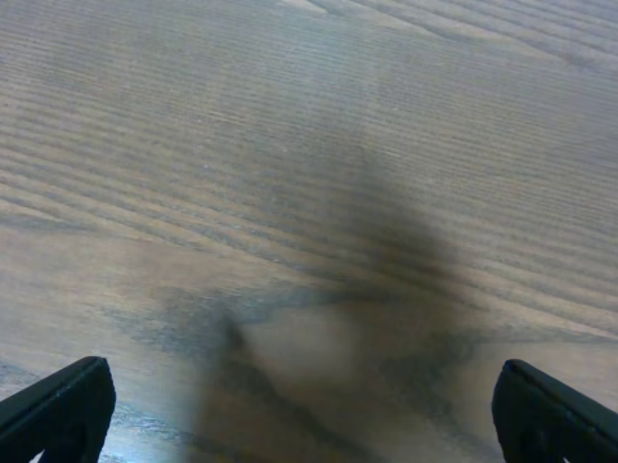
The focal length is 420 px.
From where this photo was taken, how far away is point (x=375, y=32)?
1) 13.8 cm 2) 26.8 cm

2)

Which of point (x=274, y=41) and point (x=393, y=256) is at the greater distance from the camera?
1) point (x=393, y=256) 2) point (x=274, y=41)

2)

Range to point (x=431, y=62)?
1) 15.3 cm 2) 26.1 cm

2)

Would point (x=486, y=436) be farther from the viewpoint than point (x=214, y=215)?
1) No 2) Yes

1)

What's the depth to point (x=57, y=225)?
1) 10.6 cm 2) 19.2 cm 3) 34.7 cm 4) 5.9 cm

2)

